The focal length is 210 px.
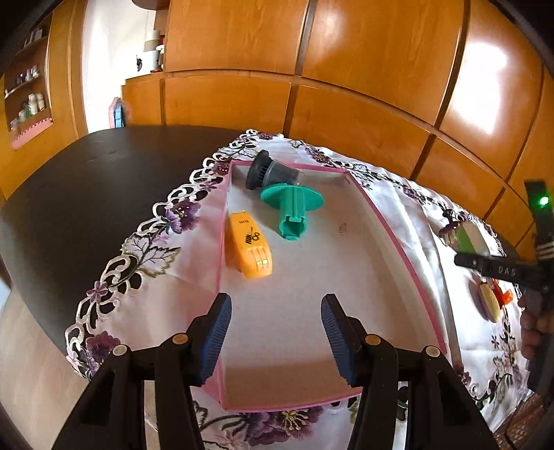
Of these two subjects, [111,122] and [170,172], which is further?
[111,122]

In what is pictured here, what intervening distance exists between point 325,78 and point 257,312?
1.685 ft

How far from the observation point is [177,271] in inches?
7.44

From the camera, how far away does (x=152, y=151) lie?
37.4 cm

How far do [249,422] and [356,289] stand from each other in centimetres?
15.9

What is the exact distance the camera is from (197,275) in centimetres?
19.0

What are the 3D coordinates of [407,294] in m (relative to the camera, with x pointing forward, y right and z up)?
(0.192, 0.142, -0.056)

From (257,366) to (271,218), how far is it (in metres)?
0.17

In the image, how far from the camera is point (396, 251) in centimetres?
21.6

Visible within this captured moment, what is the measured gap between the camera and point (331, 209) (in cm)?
28.7

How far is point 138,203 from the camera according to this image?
10.04 inches

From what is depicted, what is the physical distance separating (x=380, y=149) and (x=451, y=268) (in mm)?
366

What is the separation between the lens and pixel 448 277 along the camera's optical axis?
0.24 m

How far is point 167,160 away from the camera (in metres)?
0.35

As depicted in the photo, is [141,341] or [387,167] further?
[387,167]

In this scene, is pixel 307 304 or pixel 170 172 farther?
pixel 170 172

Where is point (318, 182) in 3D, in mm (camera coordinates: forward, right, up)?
(332, 71, 96)
